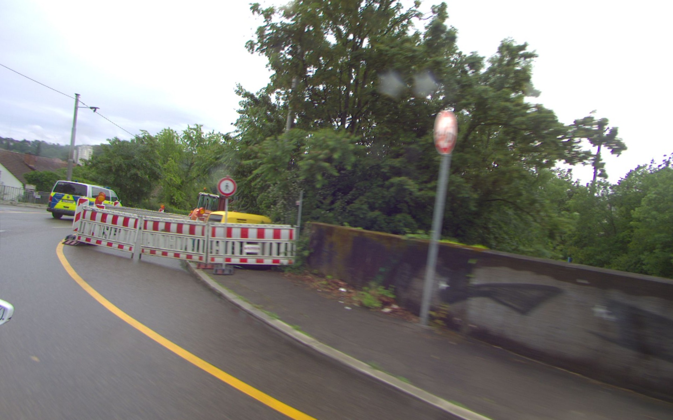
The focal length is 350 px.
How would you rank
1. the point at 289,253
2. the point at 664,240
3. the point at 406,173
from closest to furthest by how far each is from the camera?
the point at 289,253
the point at 406,173
the point at 664,240

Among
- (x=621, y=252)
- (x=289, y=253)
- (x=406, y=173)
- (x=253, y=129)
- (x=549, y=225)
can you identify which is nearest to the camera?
(x=289, y=253)

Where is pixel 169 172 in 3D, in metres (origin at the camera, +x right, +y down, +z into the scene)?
(-22.44, -6.10, 46.06)

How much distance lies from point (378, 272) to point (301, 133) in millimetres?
5054

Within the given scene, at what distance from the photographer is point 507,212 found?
36.5ft

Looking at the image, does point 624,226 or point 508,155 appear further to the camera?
point 624,226

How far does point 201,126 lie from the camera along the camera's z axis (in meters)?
51.5

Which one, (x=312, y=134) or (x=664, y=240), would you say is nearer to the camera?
(x=312, y=134)

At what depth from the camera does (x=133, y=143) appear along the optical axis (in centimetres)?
3644

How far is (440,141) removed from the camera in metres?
4.80

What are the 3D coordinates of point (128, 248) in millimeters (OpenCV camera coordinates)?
(-5536, 738, 9139)

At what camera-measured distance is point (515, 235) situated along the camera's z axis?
588 inches

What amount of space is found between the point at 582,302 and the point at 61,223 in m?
20.4

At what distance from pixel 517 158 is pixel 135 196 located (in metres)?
37.7

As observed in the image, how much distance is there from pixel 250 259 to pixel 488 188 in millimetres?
6973

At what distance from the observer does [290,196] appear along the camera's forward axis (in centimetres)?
999

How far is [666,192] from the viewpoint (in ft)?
113

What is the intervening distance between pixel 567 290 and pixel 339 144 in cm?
552

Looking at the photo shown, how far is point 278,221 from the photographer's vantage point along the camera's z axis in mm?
11036

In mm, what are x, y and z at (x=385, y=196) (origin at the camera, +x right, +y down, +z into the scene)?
(1246, -597, 9156)

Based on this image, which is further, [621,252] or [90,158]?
[621,252]

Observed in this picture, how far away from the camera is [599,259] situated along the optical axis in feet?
145

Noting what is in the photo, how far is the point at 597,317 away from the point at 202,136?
2119 inches
